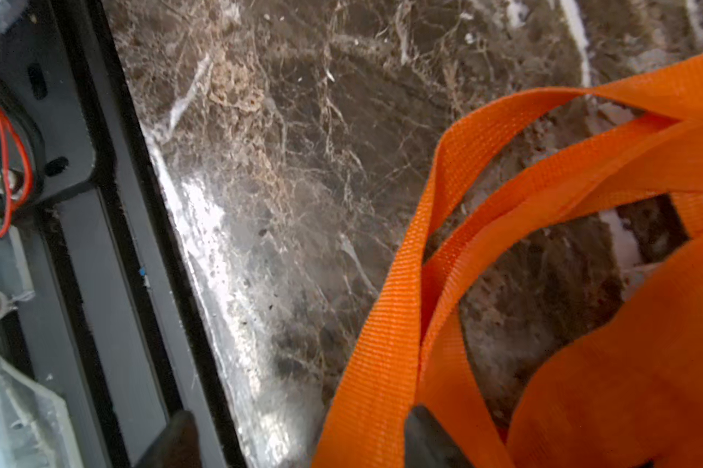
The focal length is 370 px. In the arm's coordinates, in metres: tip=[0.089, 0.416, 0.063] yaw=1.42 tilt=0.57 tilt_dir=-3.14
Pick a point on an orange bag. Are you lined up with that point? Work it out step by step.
Orange bag: at (683, 346)
Going straight down, the gripper lands at: (316, 369)
Error right in the image: about 0.115 m
Error up in the image: about 0.016 m
Image right, in the arm's axes = (cos(yaw), sin(yaw)) = (cos(1.42), sin(1.42)) = (0.150, 0.989)
Image up, in the arm's axes = (-sin(yaw), cos(yaw)) = (-0.989, 0.150)
Move = error right * image right + error up * image up = 0.115 * (0.150, 0.989) + 0.016 * (-0.989, 0.150) = (0.001, 0.116) m
New position = tip + move = (0.089, 0.416) + (0.001, 0.116) = (0.090, 0.532) m
Distance to move = sqrt(0.001^2 + 0.116^2) = 0.116 m
Lined up (within 0.02 m)? 0.116 >= 0.02, so no
